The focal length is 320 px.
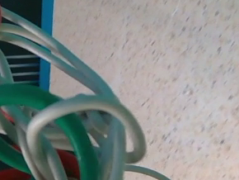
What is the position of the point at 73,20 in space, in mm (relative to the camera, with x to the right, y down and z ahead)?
(-66, -100, 457)

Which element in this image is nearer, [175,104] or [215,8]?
[215,8]

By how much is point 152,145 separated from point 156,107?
0.041 metres

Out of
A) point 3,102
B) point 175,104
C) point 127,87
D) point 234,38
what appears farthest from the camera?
point 127,87

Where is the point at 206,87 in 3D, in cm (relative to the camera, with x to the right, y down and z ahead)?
(6.7, -0.2, 25.6)

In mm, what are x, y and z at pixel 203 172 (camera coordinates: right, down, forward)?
(67, 66, 267)

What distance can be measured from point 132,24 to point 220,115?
137mm

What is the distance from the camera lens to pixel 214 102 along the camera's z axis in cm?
25.1

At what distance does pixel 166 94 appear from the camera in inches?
11.70

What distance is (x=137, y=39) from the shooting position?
328 millimetres

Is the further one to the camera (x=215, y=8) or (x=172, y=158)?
(x=172, y=158)

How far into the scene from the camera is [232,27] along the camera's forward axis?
230 mm

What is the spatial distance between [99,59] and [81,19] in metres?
0.073

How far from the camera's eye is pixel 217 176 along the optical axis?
0.255m

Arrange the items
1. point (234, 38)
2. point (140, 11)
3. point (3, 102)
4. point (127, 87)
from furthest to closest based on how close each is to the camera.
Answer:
point (127, 87) > point (140, 11) > point (234, 38) > point (3, 102)

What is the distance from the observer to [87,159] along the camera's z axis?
0.214 ft

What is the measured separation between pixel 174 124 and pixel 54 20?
0.317 meters

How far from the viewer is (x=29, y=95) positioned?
0.066 m

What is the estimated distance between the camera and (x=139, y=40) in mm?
327

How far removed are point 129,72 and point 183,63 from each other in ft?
0.276

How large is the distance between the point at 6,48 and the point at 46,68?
0.086m

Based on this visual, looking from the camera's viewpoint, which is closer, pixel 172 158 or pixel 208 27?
pixel 208 27

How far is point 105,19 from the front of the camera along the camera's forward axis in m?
0.382
